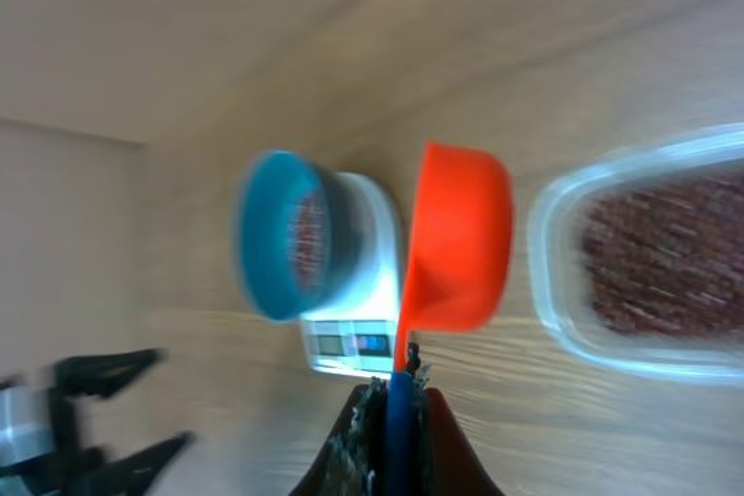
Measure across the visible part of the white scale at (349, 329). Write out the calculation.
Physical size: about 21.9 cm
Edge pixels: (342, 373), (367, 177)
Apparent size = sqrt((367 - 342)^2 + (373 - 177)^2) = 198 px
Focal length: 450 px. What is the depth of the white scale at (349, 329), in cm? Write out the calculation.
Depth = focal length * physical size / apparent size = 450 * 21.9 / 198 = 49.8 cm
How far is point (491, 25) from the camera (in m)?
0.39
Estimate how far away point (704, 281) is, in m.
0.26
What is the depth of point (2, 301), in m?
0.86
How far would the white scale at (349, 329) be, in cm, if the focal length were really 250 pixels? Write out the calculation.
Depth = focal length * physical size / apparent size = 250 * 21.9 / 198 = 27.7 cm
